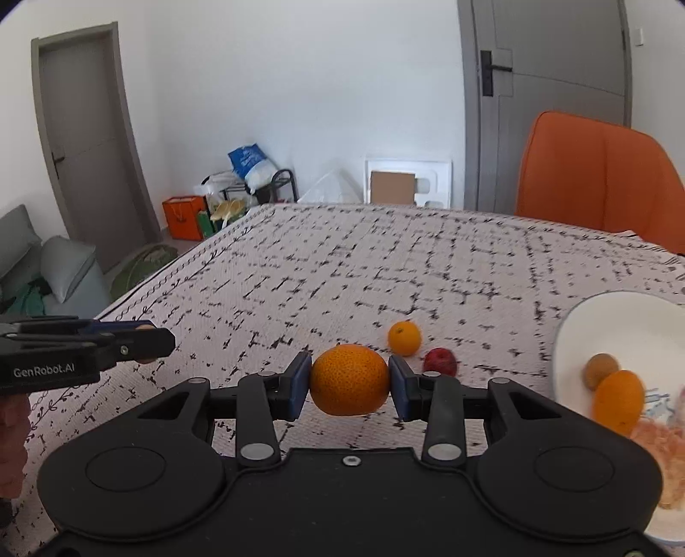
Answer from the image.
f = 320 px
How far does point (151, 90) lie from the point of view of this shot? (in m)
Approximately 1.832 m.
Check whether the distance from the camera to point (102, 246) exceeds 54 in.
yes
